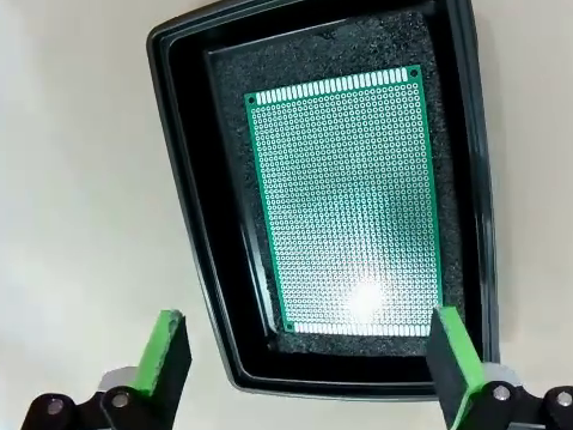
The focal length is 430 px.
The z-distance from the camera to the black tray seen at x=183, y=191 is 19 centimetres.
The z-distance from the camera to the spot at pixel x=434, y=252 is 18 centimetres.
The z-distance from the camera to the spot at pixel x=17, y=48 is 25 centimetres.
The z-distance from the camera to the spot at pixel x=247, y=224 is 21 centimetres.
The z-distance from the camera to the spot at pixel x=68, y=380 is 34 centimetres.
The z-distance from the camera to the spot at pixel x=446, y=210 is 17 centimetres.
